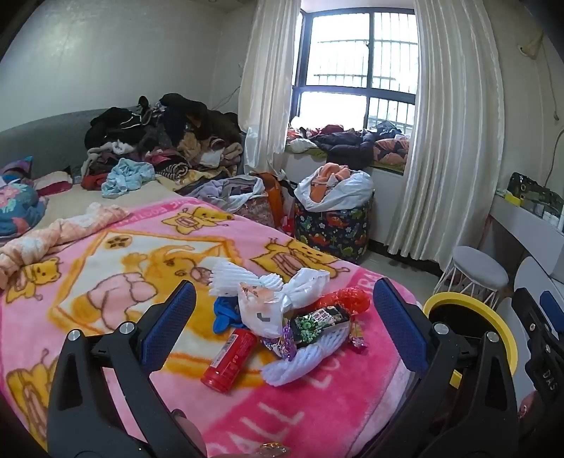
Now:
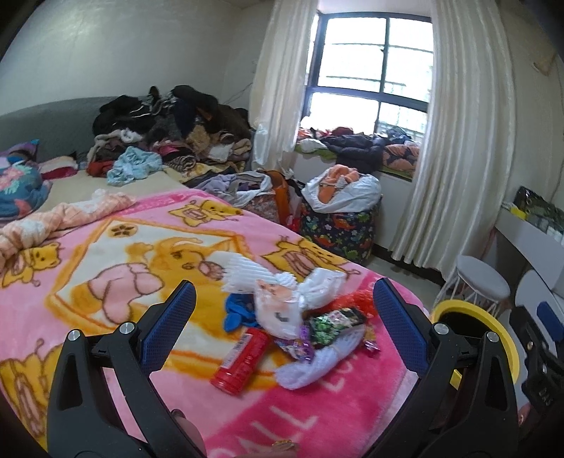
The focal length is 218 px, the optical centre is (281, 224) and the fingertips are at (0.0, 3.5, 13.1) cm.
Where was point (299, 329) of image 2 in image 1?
[281, 328]
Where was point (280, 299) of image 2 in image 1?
[262, 301]
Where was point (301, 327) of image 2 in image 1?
[284, 327]
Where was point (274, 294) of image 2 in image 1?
[257, 295]
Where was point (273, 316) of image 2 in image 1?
[255, 316]
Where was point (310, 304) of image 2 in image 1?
[294, 304]
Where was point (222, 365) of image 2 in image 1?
[211, 364]
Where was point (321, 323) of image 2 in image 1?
[306, 321]
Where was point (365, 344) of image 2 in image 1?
[352, 341]
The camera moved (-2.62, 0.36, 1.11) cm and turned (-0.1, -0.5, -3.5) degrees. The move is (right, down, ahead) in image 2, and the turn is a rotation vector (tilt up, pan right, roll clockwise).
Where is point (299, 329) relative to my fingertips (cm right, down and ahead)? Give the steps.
Same point in image 1: (281, 328)
Lens distortion: too large to triangulate
Depth ≈ 22.4 cm
Right of the camera ≈ 1.9 cm
Down from the camera ≈ 11.8 cm
Offset = (right, down, depth) - fingertips = (1.9, 11.8, 22.4) - (0.0, 3.5, 13.1) = (1.9, 8.3, 9.3) cm
Would closing now pinch that exact spot? no
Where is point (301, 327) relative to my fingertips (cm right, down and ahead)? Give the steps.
Same point in image 1: (284, 327)
Lens distortion: too large to triangulate
Depth ≈ 22.6 cm
Right of the camera ≈ 2.3 cm
Down from the camera ≈ 11.8 cm
Offset = (right, down, depth) - fingertips = (2.3, 11.8, 22.6) - (0.0, 3.5, 13.1) = (2.3, 8.3, 9.5) cm
Would closing now pinch that exact spot? no
